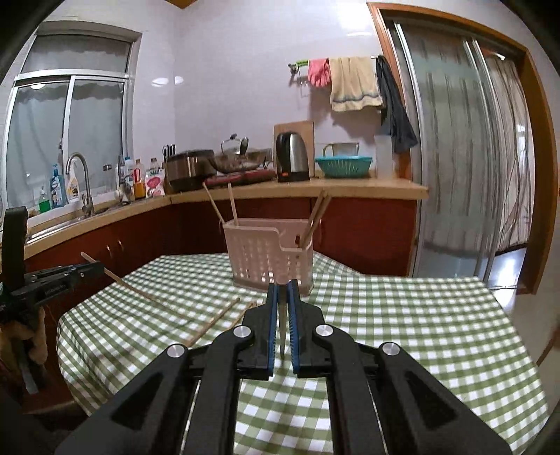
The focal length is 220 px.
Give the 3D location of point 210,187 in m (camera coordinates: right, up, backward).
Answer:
(-0.358, 0.243, -1.024)

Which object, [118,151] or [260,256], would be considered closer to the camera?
[260,256]

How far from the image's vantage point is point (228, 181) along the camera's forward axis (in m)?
0.963

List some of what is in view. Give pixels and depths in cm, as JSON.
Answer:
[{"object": "holder", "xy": [266, 252], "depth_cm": 41.6}]

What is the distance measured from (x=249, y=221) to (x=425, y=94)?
1.539 m

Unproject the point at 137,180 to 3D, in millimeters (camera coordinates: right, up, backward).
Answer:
(-934, 359, -1133)

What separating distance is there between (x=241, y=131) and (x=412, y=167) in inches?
44.61

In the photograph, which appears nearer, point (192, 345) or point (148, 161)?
point (192, 345)

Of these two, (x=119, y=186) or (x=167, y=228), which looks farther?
(x=119, y=186)

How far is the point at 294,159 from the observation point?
880mm

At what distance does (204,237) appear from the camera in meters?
0.983

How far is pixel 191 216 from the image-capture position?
97.7 centimetres

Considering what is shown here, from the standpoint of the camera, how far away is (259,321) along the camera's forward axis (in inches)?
3.38

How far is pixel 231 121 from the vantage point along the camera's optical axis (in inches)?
52.73

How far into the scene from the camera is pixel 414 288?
0.394 meters

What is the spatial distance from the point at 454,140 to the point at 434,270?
982mm

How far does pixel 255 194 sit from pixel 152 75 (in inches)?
62.69

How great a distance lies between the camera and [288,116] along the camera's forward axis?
119.4cm
